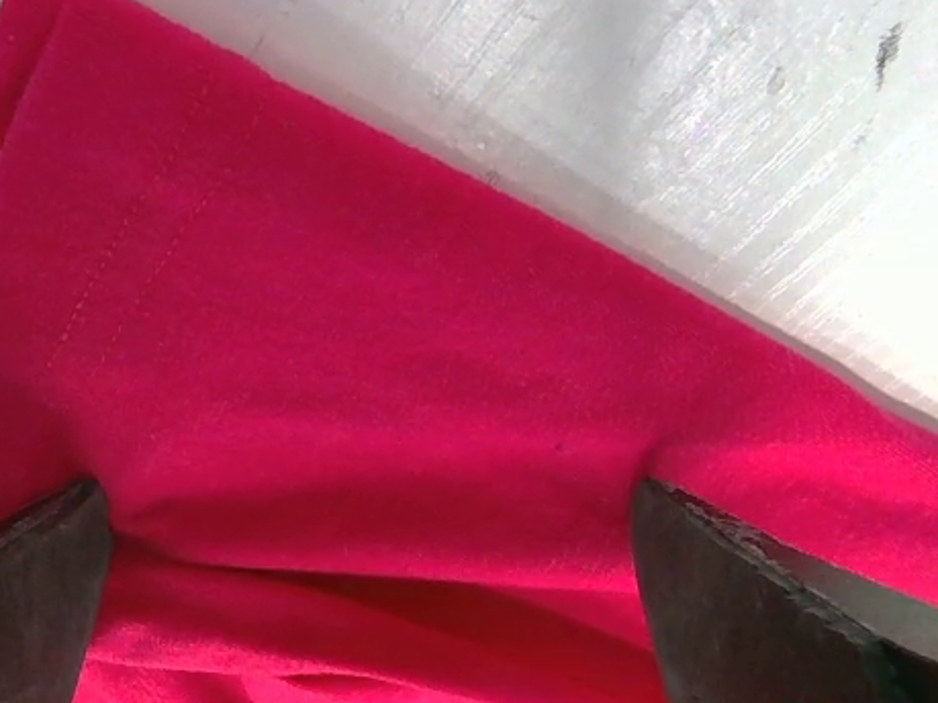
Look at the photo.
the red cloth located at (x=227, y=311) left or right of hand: left
